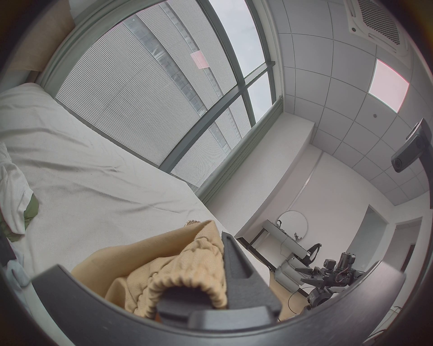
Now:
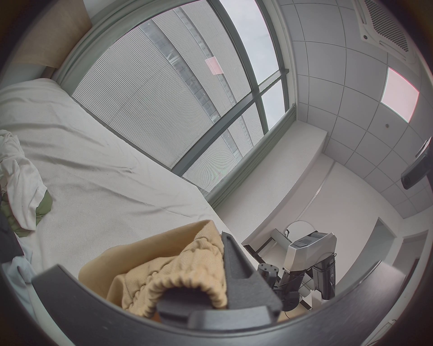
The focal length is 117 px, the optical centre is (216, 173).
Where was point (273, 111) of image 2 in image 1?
[260, 103]
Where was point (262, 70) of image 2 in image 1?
[248, 63]
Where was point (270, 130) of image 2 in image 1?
[257, 122]
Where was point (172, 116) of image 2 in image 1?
[157, 111]
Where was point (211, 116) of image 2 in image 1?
[199, 111]
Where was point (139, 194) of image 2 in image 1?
[124, 192]
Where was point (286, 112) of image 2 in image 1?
[272, 104]
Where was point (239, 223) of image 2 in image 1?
[231, 216]
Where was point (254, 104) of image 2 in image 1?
[240, 96]
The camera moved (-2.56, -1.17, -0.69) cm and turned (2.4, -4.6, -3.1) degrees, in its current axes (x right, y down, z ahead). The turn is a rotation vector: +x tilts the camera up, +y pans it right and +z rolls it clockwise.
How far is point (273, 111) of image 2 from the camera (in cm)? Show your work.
In image 1: (260, 103)
Lens distortion: too large to triangulate
Depth ≈ 181.8 cm
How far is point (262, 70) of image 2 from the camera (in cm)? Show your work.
In image 1: (248, 63)
Lens distortion: too large to triangulate
Depth ≈ 134.9 cm
